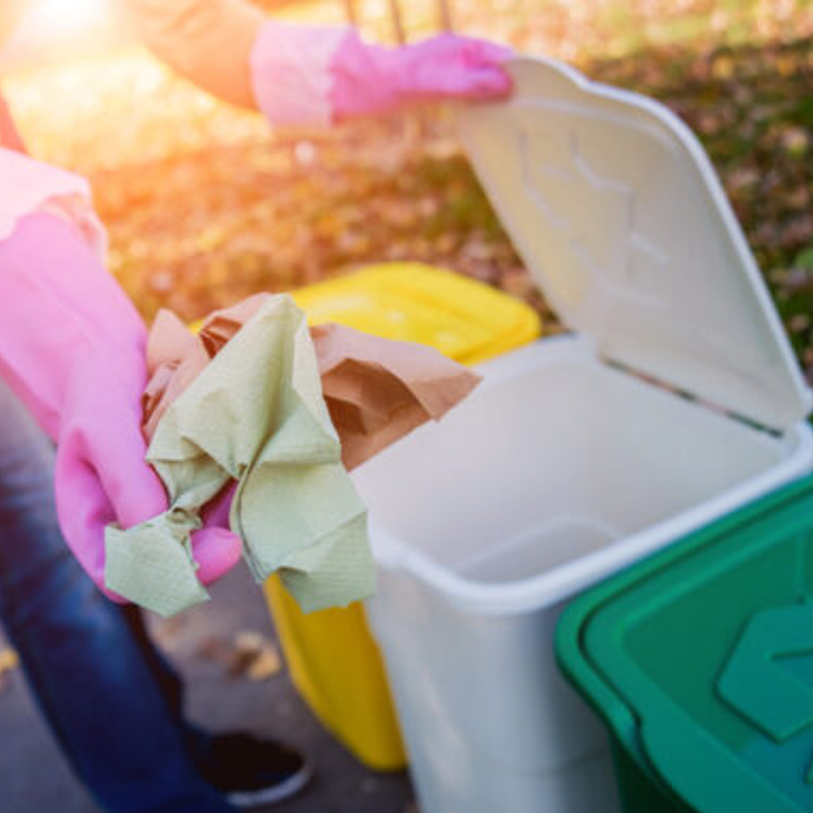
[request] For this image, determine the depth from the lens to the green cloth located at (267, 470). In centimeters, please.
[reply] Roughly 73.6 centimeters.
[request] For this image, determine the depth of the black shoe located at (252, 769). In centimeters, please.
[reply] Roughly 143.6 centimeters.
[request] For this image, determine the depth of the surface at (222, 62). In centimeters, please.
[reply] Roughly 110.7 centimeters.
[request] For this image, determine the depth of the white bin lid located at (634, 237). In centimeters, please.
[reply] Roughly 107.9 centimeters.
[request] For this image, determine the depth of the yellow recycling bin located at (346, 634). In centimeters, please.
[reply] Roughly 130.0 centimeters.
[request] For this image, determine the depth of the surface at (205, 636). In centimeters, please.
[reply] Roughly 174.6 centimeters.
